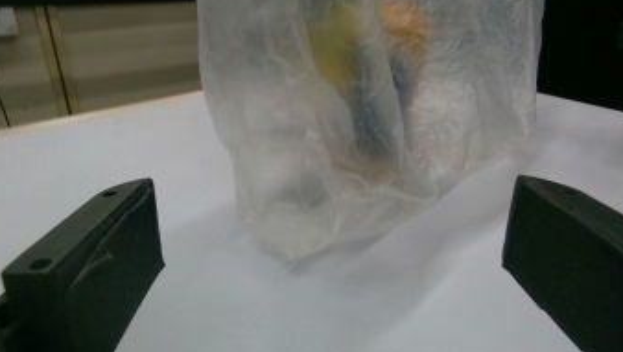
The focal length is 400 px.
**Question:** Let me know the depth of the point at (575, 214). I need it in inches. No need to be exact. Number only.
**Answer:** 3

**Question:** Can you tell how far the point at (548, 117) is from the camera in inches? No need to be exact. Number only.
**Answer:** 17

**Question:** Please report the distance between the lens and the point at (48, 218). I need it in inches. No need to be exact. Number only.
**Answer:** 11

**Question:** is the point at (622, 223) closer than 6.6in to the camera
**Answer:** Yes

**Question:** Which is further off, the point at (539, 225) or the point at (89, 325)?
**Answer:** point at (539, 225)

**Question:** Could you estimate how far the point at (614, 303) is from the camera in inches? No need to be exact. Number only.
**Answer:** 3

